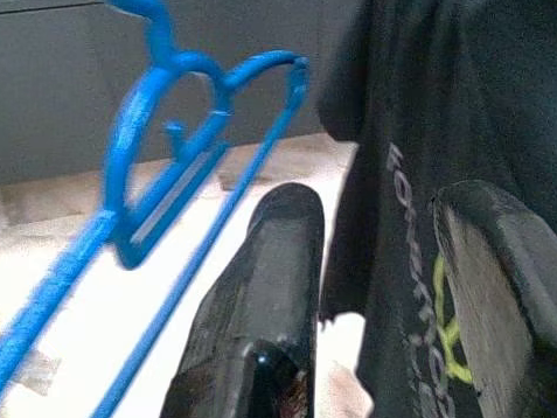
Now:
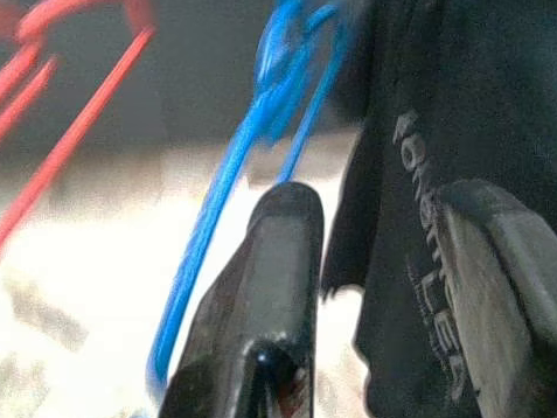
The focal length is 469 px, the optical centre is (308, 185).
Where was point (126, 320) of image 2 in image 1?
[101, 349]
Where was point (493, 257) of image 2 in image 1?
on the gripper
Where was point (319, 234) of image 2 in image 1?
on the gripper
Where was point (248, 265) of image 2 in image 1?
on the gripper
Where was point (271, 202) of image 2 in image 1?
on the gripper
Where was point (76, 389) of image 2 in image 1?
out of view
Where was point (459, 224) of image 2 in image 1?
on the gripper
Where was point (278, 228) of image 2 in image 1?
on the gripper
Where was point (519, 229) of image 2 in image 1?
on the gripper
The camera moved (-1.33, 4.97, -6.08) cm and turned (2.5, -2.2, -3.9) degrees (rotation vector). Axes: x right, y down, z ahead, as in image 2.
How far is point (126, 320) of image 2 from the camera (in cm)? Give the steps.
Same point in image 1: (101, 349)
Lens distortion: small
Corrected for the turn = (101, 349) rotated by (-2.5, 2.2, 3.9) degrees = (108, 355)
Shift in y = 355 - 320 = 35 px
Pixels from centre = 355 - 185 = 170 px
Depth = (focal length · move down - pixels from centre · move ahead) / shift = (469 · 4.97 - 170 · (-6.08)) / 35 = (2330.93 - (-1033.6)) / 35 = 3364.53 / 35 = 96.1 cm
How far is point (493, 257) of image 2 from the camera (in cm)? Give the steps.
Same point in image 1: it moves with the camera, so can't triangulate
Depth ≈ 7.0 cm
